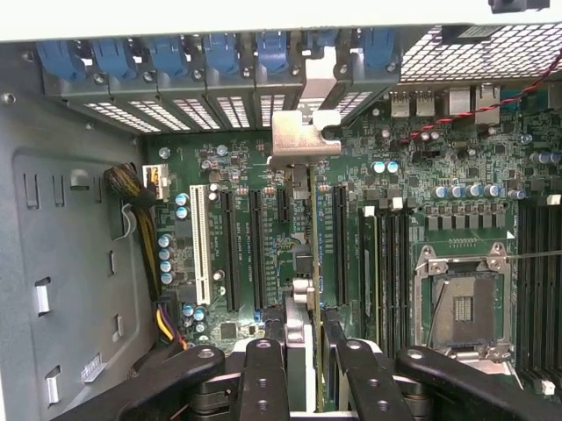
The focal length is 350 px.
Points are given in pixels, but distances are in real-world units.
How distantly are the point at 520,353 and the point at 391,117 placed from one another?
8.33 inches

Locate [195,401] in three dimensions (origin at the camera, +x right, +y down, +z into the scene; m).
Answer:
(-0.023, 0.052, 0.095)

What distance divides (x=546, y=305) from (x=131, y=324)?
1.011 feet

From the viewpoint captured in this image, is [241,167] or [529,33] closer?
[529,33]

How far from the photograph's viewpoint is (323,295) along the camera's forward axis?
26.2 cm

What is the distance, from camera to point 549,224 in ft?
0.859

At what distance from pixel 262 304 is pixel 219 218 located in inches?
2.85

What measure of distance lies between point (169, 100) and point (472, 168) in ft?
0.724

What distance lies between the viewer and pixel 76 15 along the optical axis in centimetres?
10.0

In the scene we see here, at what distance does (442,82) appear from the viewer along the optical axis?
218 mm

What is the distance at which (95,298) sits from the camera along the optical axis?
18.0 centimetres

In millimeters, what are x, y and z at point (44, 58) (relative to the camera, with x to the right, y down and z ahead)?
(-88, -59, 128)

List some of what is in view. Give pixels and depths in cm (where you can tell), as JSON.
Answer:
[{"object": "motherboard", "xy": [421, 202], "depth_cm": 26.0}, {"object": "gpu", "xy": [303, 263]}]

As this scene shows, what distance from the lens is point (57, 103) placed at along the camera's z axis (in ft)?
0.499

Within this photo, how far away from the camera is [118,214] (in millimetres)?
208

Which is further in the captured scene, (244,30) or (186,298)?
(186,298)

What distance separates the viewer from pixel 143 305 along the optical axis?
24.3 cm

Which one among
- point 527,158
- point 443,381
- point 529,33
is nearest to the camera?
point 443,381
